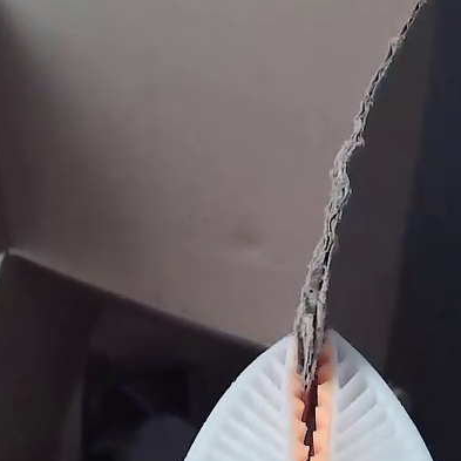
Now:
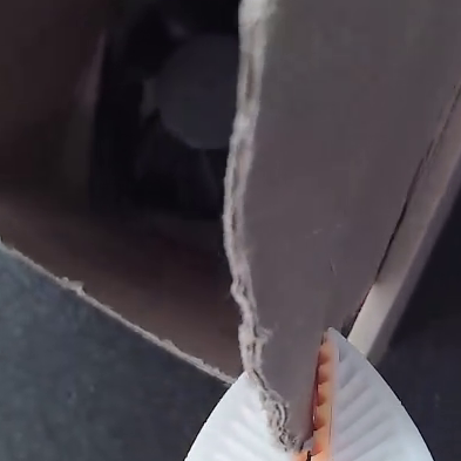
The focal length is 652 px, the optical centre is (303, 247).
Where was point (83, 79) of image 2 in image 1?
[67, 428]
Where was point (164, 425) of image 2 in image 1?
out of view
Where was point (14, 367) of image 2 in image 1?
out of view
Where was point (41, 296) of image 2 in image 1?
out of view
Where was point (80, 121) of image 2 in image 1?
out of view
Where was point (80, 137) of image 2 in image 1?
out of view
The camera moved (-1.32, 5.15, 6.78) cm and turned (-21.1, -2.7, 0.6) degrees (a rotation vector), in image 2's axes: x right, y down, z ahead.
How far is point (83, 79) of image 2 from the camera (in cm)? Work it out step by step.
Match in image 1: (67, 428)
Lens distortion: too large to triangulate
Depth ≈ 25.9 cm
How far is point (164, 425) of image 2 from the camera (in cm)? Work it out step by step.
Match in image 1: out of view, so can't triangulate
Depth ≈ 26.3 cm
